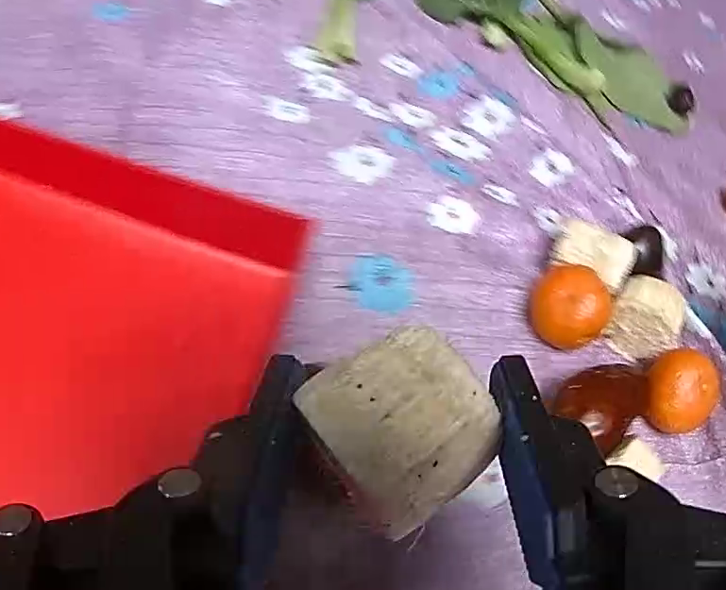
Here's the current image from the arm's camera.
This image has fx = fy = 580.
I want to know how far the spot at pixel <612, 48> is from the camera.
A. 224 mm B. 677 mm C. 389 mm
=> C. 389 mm
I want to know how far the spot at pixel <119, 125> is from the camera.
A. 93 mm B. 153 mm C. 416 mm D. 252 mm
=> D. 252 mm
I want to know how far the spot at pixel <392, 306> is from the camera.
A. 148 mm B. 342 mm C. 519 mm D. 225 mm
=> D. 225 mm
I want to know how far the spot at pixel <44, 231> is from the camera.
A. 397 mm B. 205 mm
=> B. 205 mm
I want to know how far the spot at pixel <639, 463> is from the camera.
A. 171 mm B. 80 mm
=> A. 171 mm
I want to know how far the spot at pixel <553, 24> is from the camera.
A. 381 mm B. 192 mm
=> A. 381 mm
